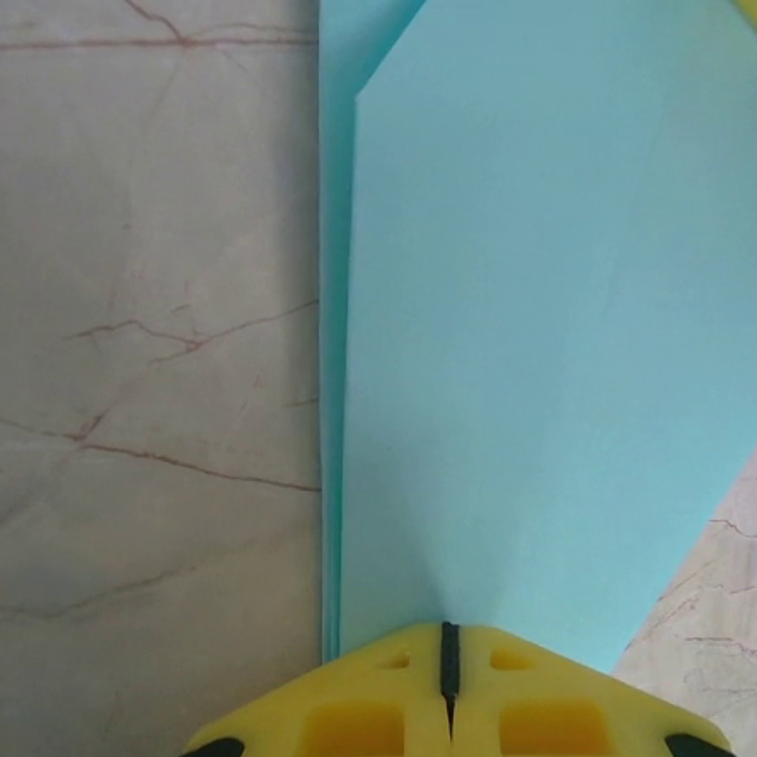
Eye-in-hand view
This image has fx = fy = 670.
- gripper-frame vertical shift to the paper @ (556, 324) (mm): 39 up
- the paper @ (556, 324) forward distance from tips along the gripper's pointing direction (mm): 30
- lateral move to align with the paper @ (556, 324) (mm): 16 right
